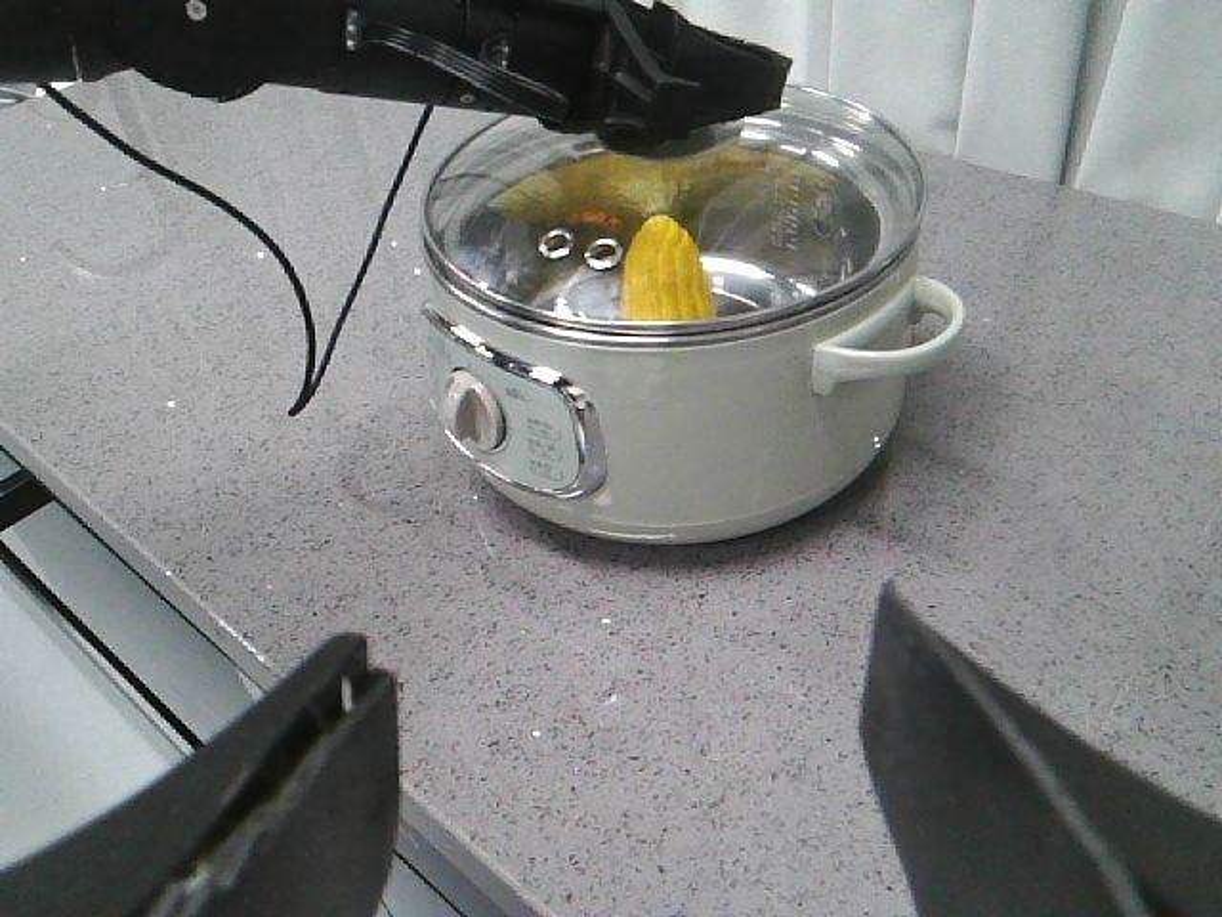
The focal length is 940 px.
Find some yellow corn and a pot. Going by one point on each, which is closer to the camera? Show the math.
Yellow corn: at (665, 270), depth ≈ 49.0 cm
Pot: at (709, 438), depth ≈ 39.4 cm
Comparison: 39.4 < 49.0
Answer: pot
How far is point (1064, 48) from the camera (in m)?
0.66
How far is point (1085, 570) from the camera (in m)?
0.44
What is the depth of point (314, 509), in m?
0.51
